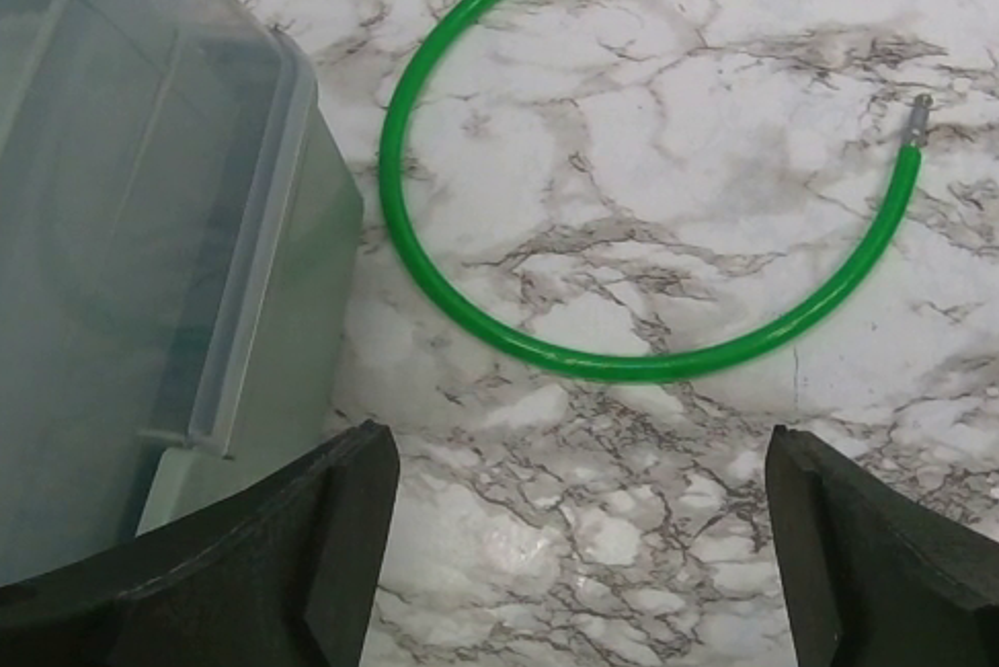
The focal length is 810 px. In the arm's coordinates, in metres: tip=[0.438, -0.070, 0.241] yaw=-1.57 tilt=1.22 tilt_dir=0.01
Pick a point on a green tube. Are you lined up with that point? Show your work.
Green tube: at (661, 368)
Going straight down, the gripper lands at: (622, 558)
Offset right in the picture ≈ 0.019 m
Offset up in the picture ≈ 0.085 m
Picture right, in the arm's axes = (cos(yaw), sin(yaw)) = (cos(-1.57), sin(-1.57)) = (0.001, -1.000)
Picture up, in the arm's axes = (-sin(yaw), cos(yaw)) = (1.000, 0.001)
Move = offset right · picture right + offset up · picture up = 0.019 · (0.001, -1.000) + 0.085 · (1.000, 0.001) = (0.085, -0.019) m
New position = tip + move = (0.438, -0.070) + (0.085, -0.019) = (0.523, -0.089) m
Distance to move = √(0.085² + (-0.019)²) = 0.087 m
Lined up (within 0.02 m)? 0.087 ≥ 0.02, so no
